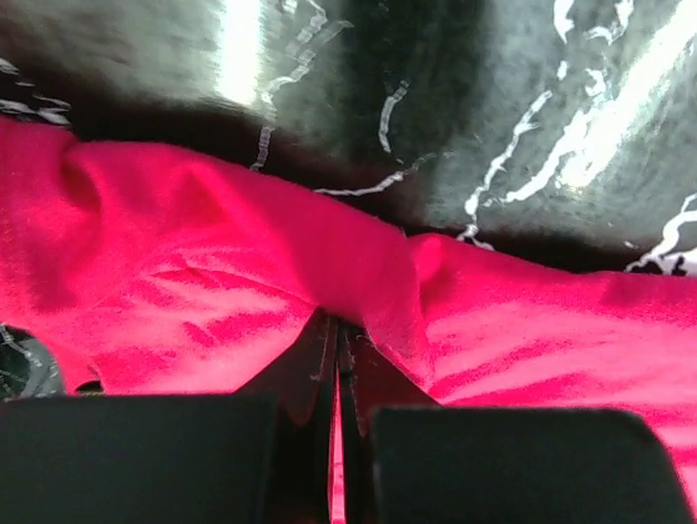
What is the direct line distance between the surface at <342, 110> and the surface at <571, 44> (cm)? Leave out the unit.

4.6

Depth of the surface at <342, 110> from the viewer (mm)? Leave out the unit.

104

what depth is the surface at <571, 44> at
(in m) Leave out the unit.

0.089

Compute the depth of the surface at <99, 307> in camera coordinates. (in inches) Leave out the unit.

5.6

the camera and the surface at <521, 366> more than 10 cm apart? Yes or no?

Yes.

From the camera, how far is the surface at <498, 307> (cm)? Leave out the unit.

13.3

